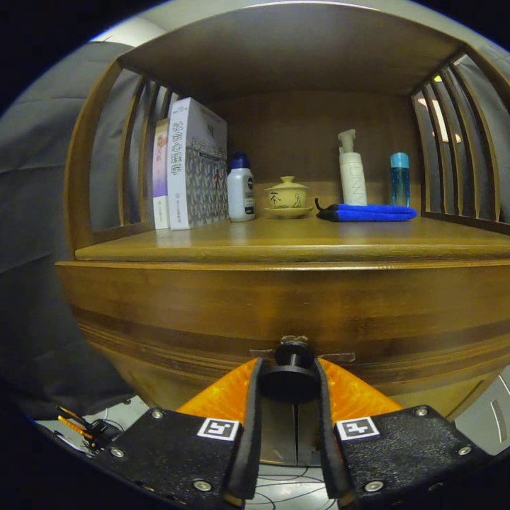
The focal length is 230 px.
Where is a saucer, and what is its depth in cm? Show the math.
Position in the image: (289, 214)
Endpoints: (266, 213), (309, 212)
Span in pixels = √((309 - 266)² + (213 - 212)²) = 43 px
True span ≈ 7.3 cm
Depth = focal length · true span / span in pixels = 230 · 7.3 / 43 = 39.0 cm
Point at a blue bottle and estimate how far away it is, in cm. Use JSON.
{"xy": [399, 179], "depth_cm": 35.6}
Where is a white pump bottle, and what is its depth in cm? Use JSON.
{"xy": [350, 170], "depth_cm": 37.3}
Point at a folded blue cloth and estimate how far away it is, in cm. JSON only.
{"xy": [370, 212], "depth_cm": 31.5}
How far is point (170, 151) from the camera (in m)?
0.273
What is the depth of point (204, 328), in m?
0.173
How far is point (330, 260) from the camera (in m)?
0.163
